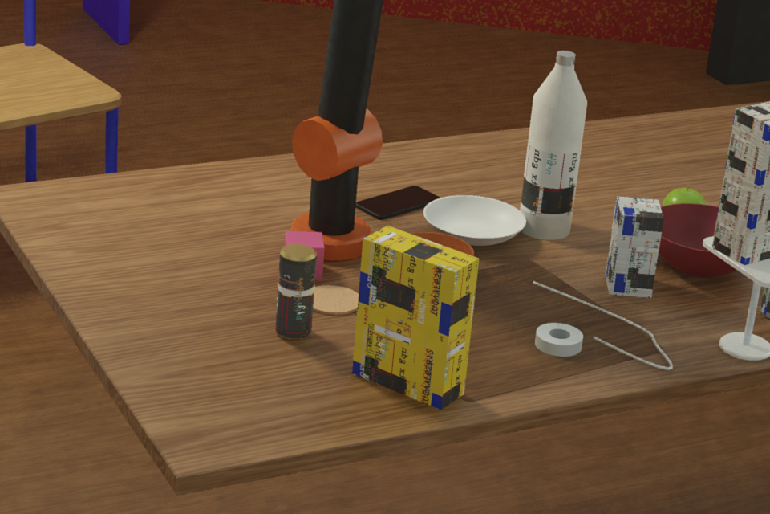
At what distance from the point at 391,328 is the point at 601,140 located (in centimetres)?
109.7

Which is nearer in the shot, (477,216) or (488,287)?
(488,287)

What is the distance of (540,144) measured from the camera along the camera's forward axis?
9.950ft

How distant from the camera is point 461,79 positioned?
5.831 m

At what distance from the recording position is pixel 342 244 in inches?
115.79

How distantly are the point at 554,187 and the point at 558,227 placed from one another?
7.5cm

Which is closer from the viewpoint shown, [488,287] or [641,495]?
[488,287]

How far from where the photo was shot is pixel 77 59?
572.7 centimetres

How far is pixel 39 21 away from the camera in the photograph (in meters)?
6.019

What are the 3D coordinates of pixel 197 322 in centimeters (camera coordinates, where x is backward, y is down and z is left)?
(-273.2, 9.6, 27.5)

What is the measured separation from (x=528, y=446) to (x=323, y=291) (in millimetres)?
1129

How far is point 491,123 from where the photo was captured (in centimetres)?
551.0

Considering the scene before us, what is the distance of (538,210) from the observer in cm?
307.6

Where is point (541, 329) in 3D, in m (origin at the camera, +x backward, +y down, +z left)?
(-2.754, 0.108, -0.231)

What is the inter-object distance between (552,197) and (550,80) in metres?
0.194

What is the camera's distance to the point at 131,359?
2.617m

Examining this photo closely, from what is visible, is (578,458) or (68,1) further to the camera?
(68,1)
